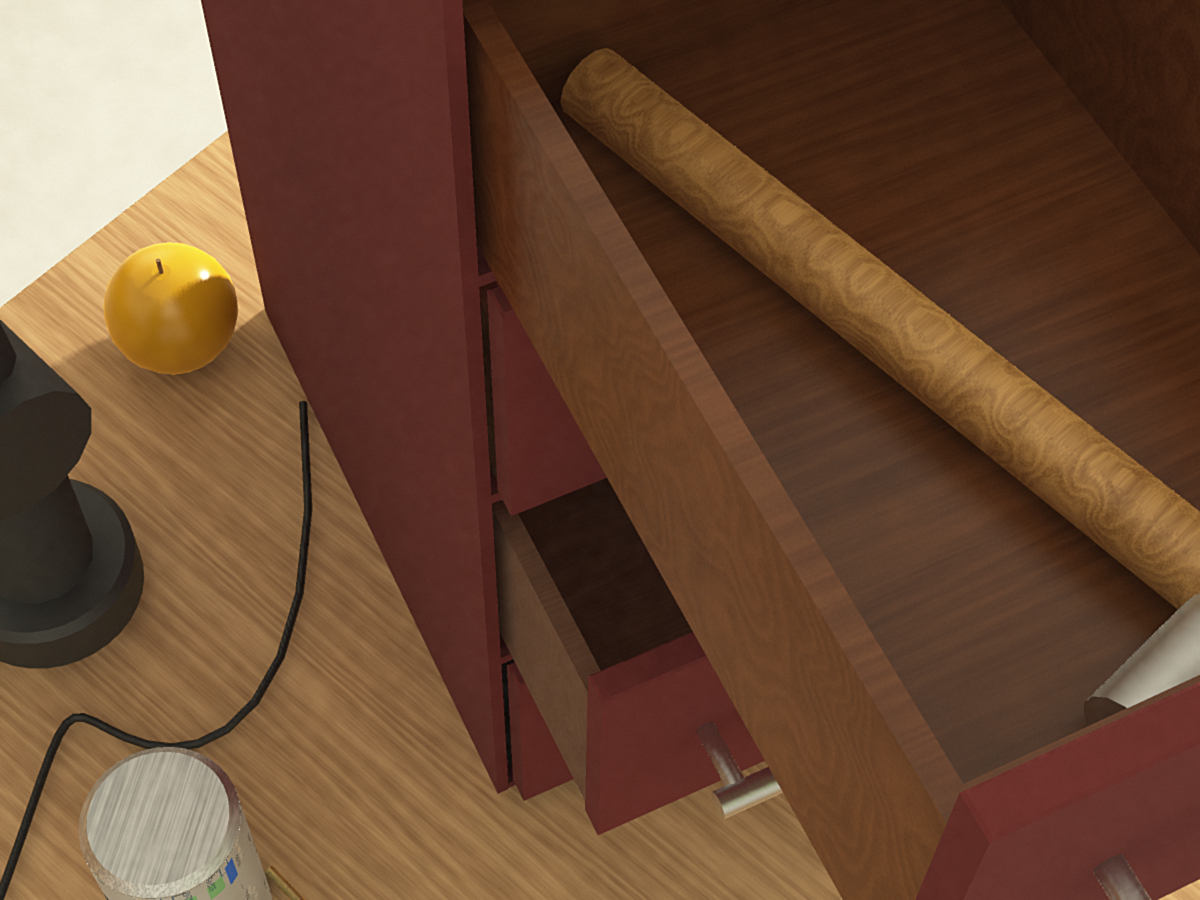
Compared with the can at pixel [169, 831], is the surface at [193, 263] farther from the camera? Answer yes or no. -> Yes.
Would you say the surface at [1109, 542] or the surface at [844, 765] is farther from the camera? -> surface at [1109, 542]
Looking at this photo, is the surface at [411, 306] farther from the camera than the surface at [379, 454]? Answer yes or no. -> No.
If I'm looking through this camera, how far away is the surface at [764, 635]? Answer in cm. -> 52.3
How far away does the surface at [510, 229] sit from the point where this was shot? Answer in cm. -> 61.0
